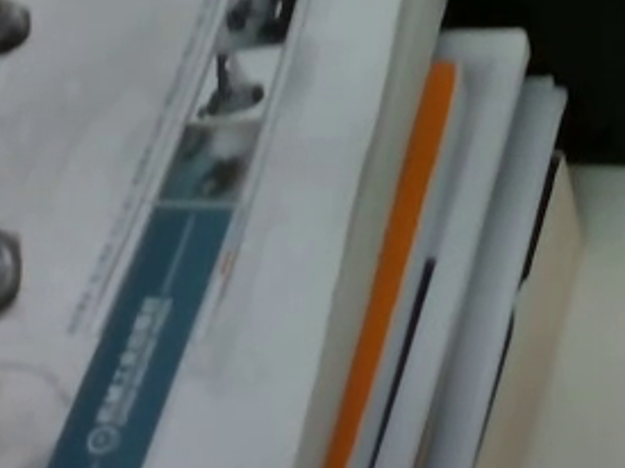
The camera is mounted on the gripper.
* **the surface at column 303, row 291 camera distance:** 29.8 centimetres
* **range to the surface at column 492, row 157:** 35.6 centimetres
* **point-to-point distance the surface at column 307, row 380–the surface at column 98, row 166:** 9.0 centimetres
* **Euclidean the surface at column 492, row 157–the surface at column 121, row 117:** 9.5 centimetres
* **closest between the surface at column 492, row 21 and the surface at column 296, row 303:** the surface at column 296, row 303
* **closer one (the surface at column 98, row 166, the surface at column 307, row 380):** the surface at column 307, row 380
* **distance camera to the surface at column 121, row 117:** 35.1 centimetres
